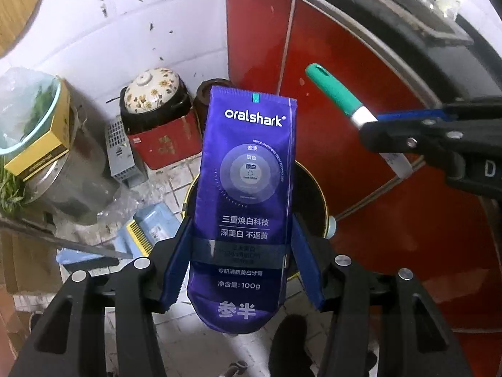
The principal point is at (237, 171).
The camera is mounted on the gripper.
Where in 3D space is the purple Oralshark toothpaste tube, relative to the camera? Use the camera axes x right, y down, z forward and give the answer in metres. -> (0.003, 0.013, 0.111)
